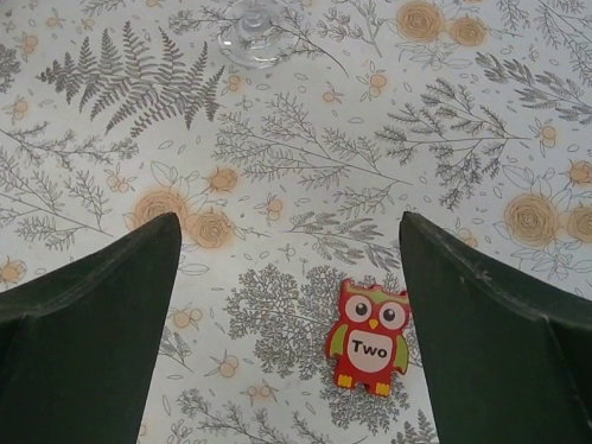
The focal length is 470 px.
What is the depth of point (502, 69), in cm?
37.6
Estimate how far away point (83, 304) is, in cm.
8.3
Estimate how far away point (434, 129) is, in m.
0.365
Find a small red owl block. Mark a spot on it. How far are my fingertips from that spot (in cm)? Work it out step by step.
Where the fingertips would meet: pixel (289, 224), depth ≈ 14.9 cm
Small red owl block: pixel (368, 343), depth ≈ 30.9 cm
Ahead = object depth - fingertip depth = 30.9 - 14.9 = 16.0 cm
Right of the fingertips ≈ 5.1 cm
Down from the fingertips ≈ 10.0 cm
Straight-line distance = √(ahead² + right² + down²) = √(16.0² + 5.1² + 10.0²) = 19.5 cm
